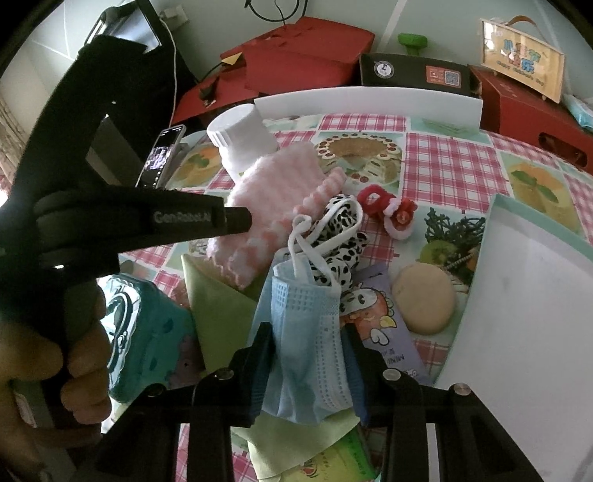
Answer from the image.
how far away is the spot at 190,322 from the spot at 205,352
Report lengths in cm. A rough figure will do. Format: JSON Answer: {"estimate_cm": 2}
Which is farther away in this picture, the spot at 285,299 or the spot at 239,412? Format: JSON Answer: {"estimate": "spot at 285,299"}
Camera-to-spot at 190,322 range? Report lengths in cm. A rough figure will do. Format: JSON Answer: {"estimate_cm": 14}
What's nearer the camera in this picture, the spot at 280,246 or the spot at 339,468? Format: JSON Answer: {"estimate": "spot at 339,468"}
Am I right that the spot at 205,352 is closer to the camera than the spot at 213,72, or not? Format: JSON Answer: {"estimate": true}
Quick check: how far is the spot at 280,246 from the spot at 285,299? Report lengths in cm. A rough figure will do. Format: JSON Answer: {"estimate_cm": 7}
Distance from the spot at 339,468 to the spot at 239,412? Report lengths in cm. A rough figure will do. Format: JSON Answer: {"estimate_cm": 9}
